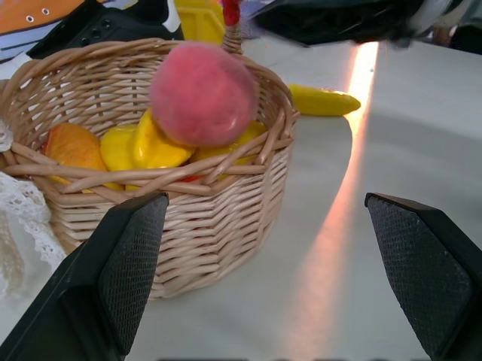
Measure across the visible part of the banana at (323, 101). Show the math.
Physical span ≈ 3.5 cm
Edge pixels: (321, 115), (326, 89)
Apparent span = √((326 - 321)² + (115 - 89)²) = 26 px
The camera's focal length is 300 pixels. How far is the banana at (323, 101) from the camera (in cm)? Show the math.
Depth = focal length × physical span / apparent span = 300 × 3.5 / 26 = 40.4 cm
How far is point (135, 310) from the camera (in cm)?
7.5
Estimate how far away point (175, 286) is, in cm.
19.0
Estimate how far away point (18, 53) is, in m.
0.403
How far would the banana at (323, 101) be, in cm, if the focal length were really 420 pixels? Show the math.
Depth = focal length × physical span / apparent span = 420 × 3.5 / 26 = 56.5 cm
